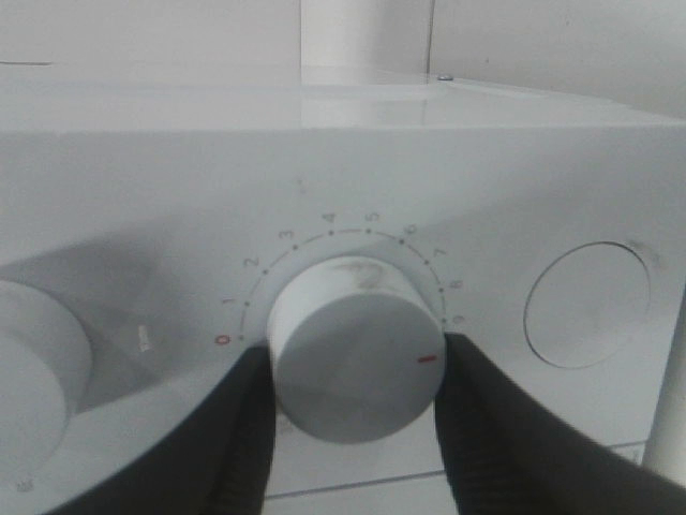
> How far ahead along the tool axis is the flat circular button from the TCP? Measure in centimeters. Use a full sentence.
The forward offset of the flat circular button from the gripper's fingertips along the gripper's axis is 2.3 centimeters.
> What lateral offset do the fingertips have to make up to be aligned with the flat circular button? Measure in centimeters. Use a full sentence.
Measured left/right from the fingertips, the flat circular button sits 5.6 centimeters right.
